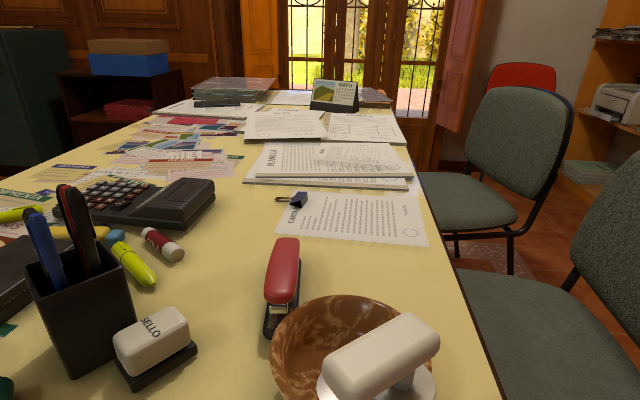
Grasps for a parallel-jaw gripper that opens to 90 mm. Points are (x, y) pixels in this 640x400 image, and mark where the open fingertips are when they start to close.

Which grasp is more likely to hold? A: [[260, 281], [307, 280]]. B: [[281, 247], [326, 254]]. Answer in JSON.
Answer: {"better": "A", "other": "slips"}

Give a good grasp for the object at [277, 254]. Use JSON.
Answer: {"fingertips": [[260, 279], [309, 280]]}

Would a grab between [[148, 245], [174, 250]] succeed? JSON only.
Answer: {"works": false, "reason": "too_narrow"}

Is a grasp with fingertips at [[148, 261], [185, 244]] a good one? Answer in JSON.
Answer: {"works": true}

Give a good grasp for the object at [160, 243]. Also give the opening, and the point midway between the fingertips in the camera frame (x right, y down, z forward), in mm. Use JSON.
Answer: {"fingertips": [[146, 254], [175, 241]], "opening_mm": 39, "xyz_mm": [-199, 60, 452]}

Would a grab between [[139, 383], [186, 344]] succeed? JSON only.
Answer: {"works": false, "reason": "too_narrow"}

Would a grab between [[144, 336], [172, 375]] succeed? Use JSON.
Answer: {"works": false, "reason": "blocked"}

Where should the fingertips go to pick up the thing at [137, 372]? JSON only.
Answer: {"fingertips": [[120, 397], [191, 325]]}

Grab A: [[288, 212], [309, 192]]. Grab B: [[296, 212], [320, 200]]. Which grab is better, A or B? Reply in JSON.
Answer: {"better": "A", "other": "slips"}

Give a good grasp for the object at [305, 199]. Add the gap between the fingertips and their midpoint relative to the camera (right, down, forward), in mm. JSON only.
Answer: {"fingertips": [[288, 199], [311, 204]], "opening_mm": 42, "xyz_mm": [-32, 3, 578]}

